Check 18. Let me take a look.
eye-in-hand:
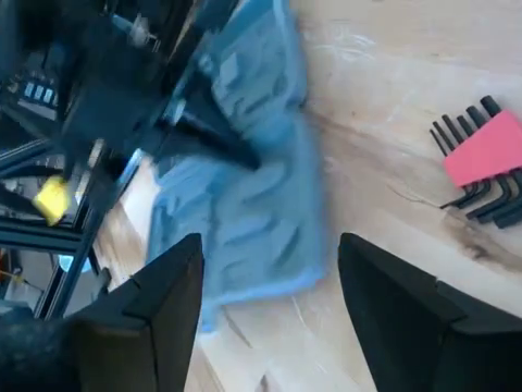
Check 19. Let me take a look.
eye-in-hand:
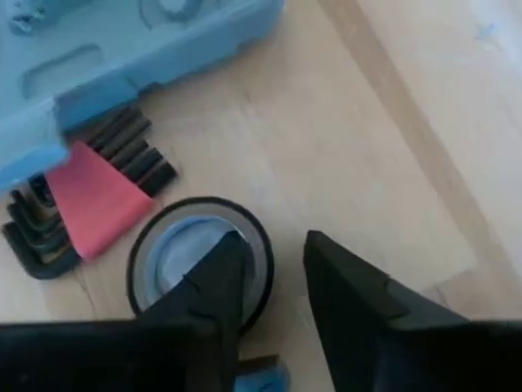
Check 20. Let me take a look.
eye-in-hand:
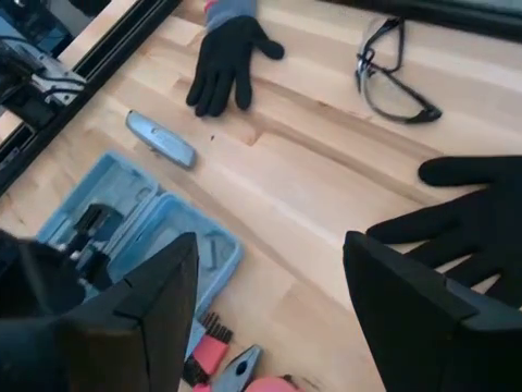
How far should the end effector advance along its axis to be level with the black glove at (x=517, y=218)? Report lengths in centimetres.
14.9
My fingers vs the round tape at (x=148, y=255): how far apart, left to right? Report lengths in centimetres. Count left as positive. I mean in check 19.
+3.9
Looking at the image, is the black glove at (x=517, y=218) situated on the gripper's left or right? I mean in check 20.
right
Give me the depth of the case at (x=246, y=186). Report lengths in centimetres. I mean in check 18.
29.1
